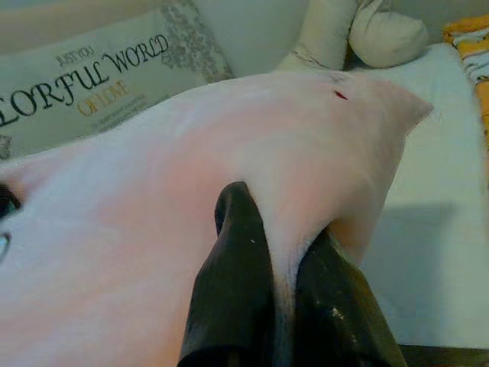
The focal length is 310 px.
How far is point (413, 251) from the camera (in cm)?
34.2
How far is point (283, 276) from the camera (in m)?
0.062
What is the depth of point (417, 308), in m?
0.286
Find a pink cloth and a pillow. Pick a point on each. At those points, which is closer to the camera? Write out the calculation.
Pink cloth: at (323, 143), depth ≈ 10.6 cm
Pillow: at (386, 38), depth ≈ 86.9 cm
Comparison: 10.6 < 86.9
Answer: pink cloth
